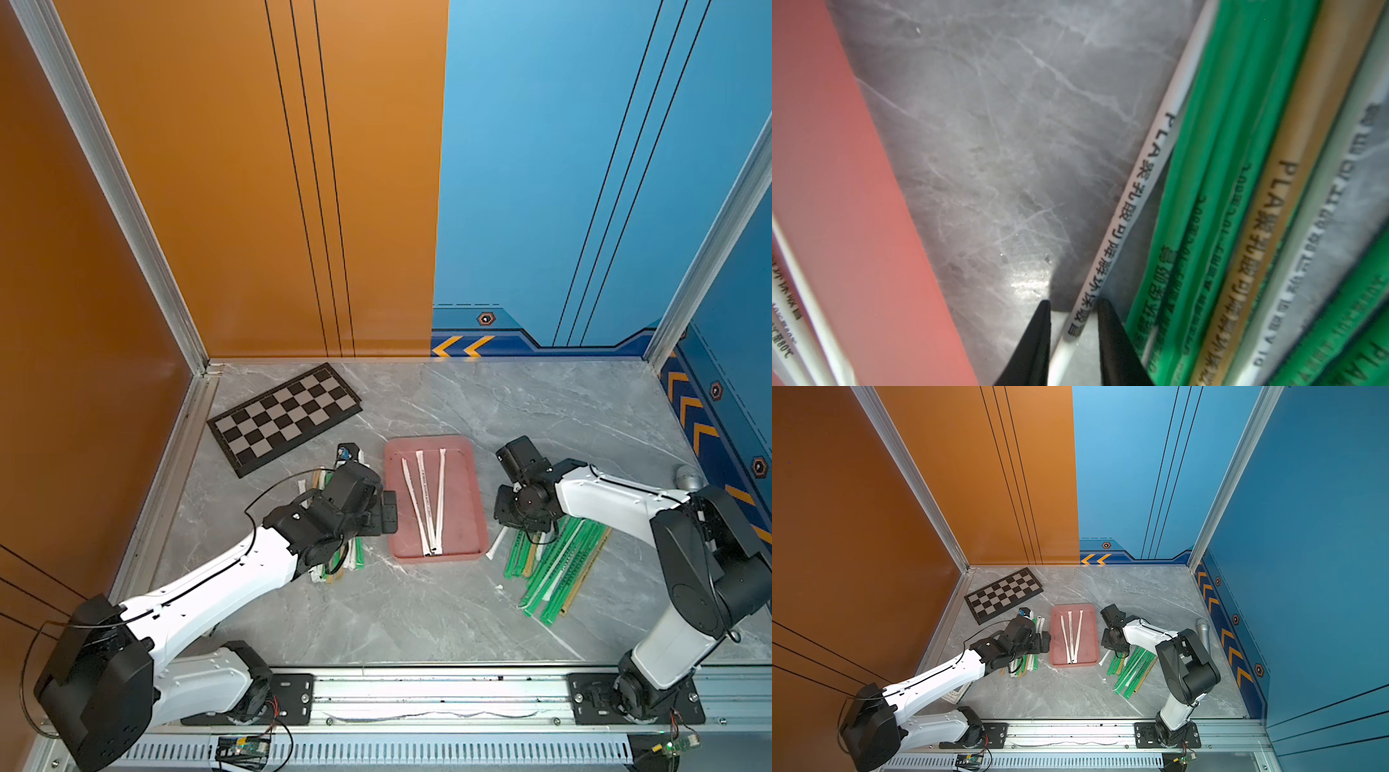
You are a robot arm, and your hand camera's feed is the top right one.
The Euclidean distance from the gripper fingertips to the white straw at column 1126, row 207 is 5.0 cm.
